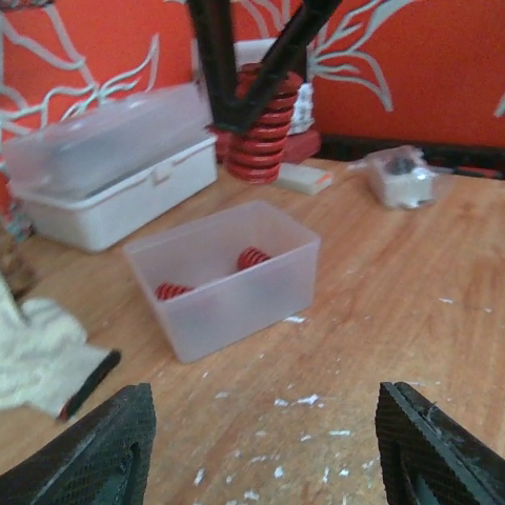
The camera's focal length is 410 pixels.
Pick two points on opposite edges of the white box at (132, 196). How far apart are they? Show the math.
Physical size: about 26.7 cm
Edge pixels: (34, 222), (215, 175)
Size in pixels = sqrt((215 - 34)^2 + (222 - 175)^2) = 187 px
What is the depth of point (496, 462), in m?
0.06
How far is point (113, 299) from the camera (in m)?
0.42
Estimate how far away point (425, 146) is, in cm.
66.4
